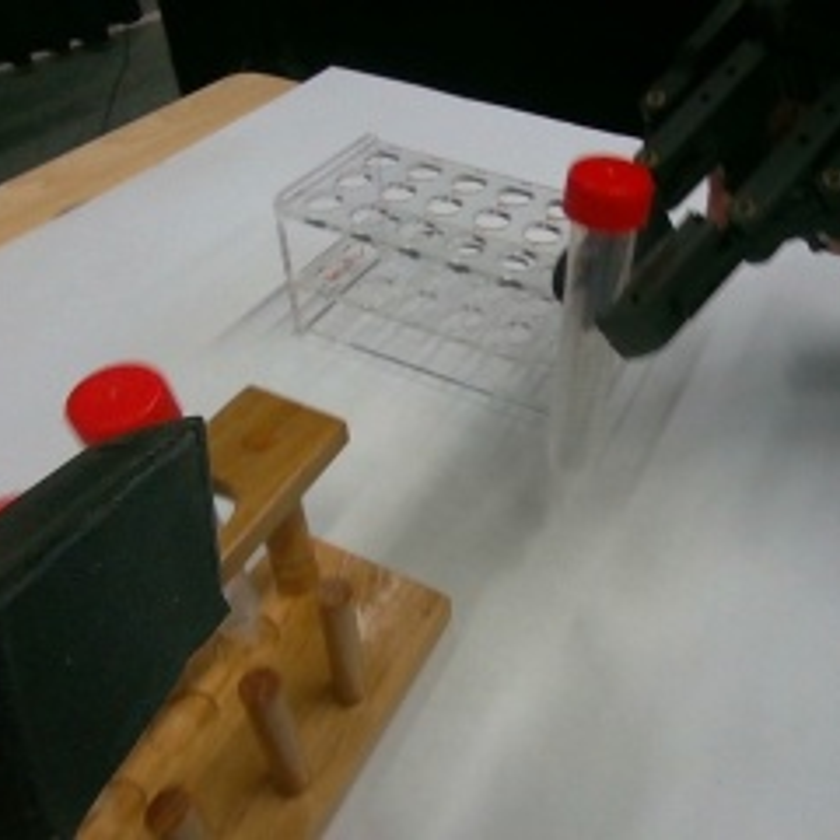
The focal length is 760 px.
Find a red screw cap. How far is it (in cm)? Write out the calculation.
Position in the image: (607, 190)
Endpoints: (569, 187), (649, 200)
Apparent size = sqrt((649 - 569)^2 + (200 - 187)^2) = 81 px
True size ≈ 1.9 cm
Depth = focal length * true size / apparent size = 760 * 1.9 / 81 = 17.8 cm
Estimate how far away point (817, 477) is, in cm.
32.7
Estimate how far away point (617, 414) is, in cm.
35.2
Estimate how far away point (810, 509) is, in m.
0.31
